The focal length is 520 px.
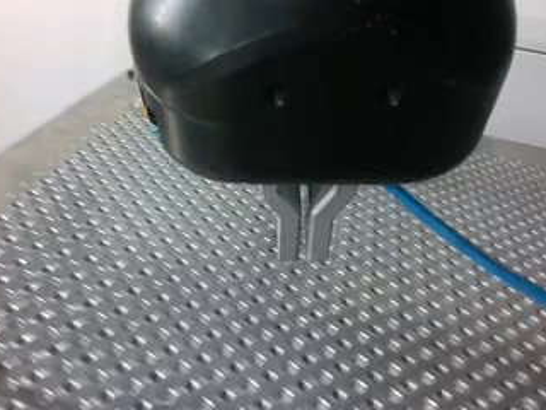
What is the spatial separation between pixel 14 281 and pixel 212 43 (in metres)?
0.310

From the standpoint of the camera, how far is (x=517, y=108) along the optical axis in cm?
108.4

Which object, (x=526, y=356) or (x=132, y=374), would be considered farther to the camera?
(x=526, y=356)

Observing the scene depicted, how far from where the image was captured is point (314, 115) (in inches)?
3.31

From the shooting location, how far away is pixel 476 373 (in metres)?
0.324

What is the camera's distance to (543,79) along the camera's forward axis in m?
1.047

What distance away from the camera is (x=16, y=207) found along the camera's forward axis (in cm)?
40.1

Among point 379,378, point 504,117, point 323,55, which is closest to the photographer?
point 323,55

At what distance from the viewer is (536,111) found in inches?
42.46

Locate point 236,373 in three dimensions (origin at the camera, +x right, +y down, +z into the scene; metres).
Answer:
(-0.021, 0.096, 0.296)

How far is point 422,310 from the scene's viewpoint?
1.212 feet

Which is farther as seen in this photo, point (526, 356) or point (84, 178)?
point (84, 178)

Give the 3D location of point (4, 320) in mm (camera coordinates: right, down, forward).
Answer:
(-159, 68, 304)

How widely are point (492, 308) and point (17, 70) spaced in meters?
1.276

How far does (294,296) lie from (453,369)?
110 mm

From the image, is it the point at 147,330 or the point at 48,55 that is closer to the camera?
the point at 147,330

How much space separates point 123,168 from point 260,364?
0.816ft

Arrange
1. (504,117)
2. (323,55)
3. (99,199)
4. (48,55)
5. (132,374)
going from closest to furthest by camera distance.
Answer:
(323,55)
(132,374)
(99,199)
(504,117)
(48,55)

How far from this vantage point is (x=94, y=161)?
1.575ft

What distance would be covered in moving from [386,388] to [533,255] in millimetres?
226

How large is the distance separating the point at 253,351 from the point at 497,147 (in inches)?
18.76

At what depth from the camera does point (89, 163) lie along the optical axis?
475mm

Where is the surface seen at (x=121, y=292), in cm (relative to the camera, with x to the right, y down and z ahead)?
(-9.9, 5.8, 33.8)
